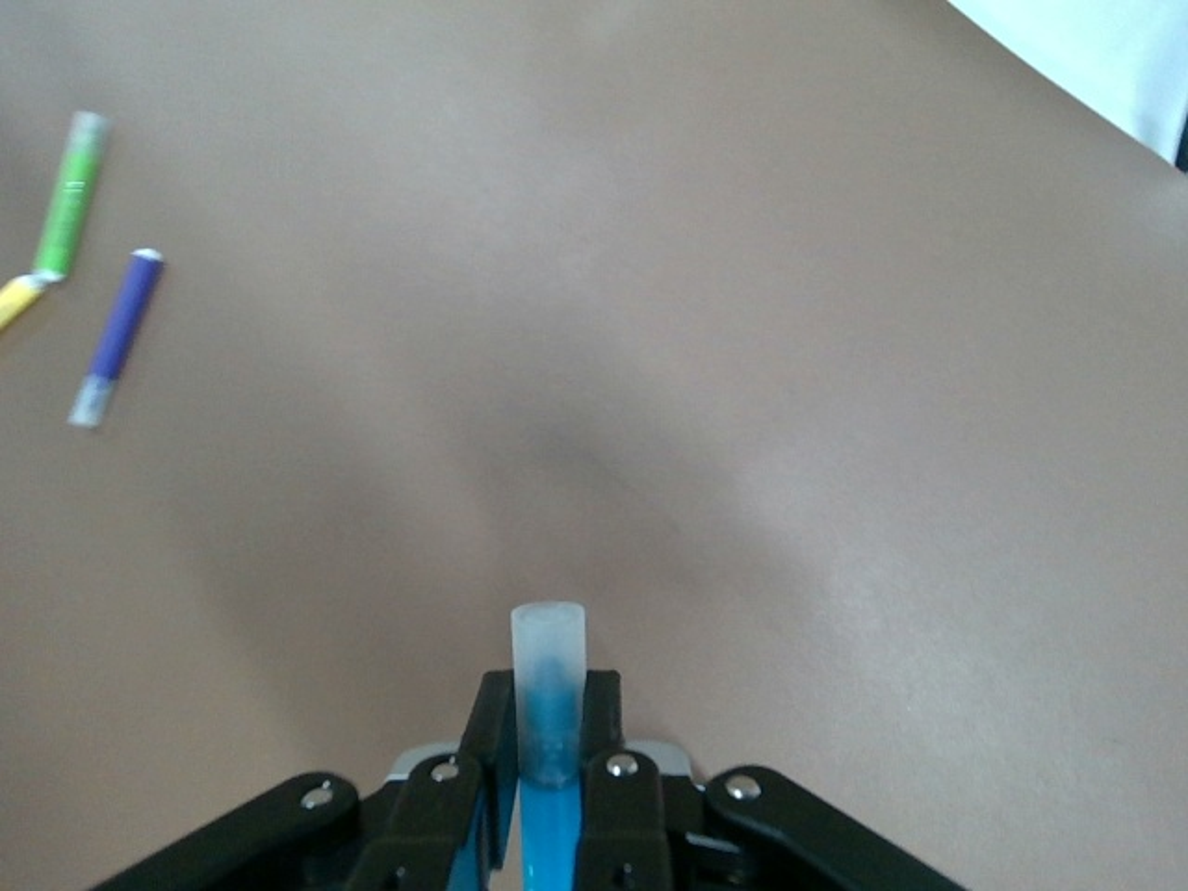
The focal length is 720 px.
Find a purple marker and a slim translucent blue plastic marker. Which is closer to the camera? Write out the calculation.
Purple marker: at (142, 273), depth ≈ 50.5 cm
Slim translucent blue plastic marker: at (546, 630), depth ≈ 15.0 cm
Depths: 15.0 < 50.5
Closer to the camera: slim translucent blue plastic marker
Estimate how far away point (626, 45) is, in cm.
45.7
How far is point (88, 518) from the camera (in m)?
0.495
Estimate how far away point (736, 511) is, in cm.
39.4
